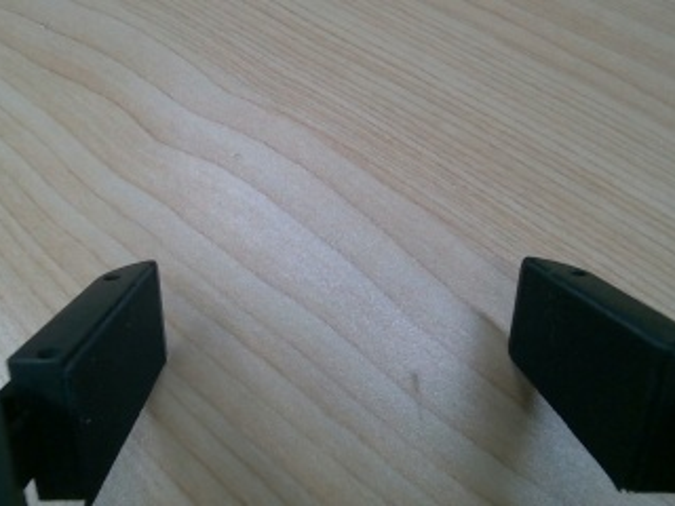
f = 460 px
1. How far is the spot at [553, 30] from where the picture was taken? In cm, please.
Its depth is about 16.7 cm.
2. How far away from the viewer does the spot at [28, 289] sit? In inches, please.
Its depth is about 4.1 in.
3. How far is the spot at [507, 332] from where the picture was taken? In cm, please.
Its depth is about 11.1 cm.
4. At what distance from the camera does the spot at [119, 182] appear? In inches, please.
The camera is 4.8 in from the spot at [119, 182].
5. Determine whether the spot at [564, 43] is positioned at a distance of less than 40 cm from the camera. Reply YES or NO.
YES
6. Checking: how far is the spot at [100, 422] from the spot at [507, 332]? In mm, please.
Around 88 mm.
